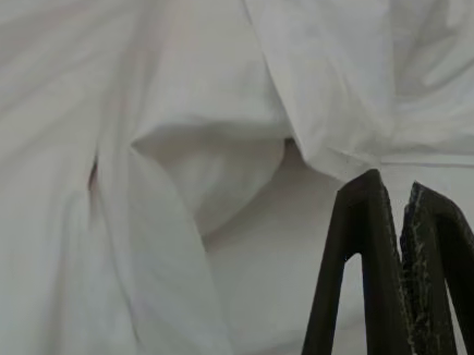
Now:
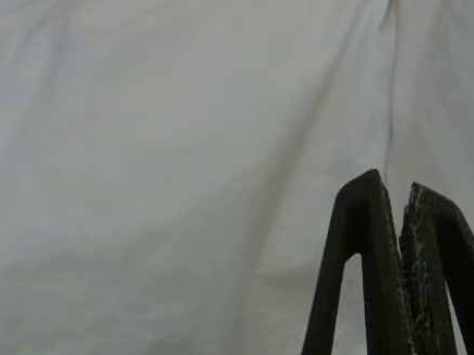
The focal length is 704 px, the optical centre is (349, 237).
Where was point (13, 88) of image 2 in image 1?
out of view
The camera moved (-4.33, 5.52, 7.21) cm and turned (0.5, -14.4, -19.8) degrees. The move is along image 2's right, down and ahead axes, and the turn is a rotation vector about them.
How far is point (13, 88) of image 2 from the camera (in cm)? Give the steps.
Match in image 1: out of view, so can't triangulate
Depth by eye ≈ 24.4 cm
